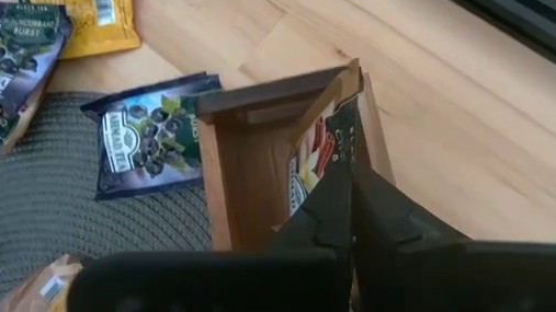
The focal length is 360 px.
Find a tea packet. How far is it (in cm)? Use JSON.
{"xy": [322, 140], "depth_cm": 11.9}
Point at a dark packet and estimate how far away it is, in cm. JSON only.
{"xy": [145, 118], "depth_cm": 19.4}
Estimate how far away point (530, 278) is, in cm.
3.5
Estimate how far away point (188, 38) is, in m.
0.223
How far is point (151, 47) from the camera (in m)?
0.225
